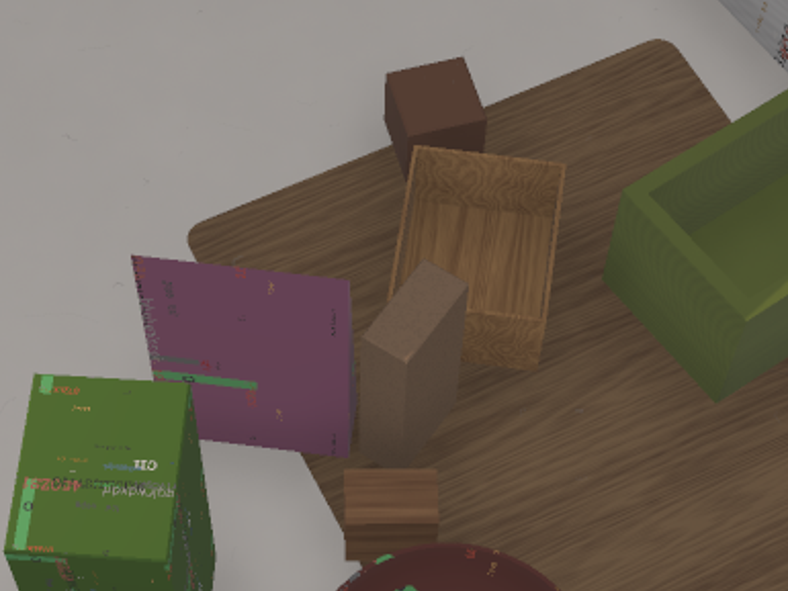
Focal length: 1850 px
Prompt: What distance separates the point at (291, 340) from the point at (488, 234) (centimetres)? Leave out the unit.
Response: 17.4

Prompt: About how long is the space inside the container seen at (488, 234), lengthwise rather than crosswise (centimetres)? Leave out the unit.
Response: 8.2

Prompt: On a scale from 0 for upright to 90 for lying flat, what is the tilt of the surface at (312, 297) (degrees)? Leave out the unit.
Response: 0

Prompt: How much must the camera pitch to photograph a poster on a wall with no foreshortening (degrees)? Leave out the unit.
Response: 58

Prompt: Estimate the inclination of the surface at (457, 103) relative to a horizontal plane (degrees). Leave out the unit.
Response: 0

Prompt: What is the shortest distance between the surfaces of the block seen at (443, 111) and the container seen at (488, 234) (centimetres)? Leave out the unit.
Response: 0.9

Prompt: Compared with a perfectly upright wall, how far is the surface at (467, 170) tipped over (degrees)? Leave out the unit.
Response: 0

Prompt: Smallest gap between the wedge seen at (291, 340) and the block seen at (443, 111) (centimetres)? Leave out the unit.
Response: 12.2

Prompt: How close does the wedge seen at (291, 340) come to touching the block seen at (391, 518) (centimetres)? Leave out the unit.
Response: 2.5

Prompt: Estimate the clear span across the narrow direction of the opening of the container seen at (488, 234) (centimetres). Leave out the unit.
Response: 6.6

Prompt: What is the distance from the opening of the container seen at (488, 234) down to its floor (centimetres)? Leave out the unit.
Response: 4.1

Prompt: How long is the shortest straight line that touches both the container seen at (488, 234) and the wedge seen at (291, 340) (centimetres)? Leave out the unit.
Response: 2.9

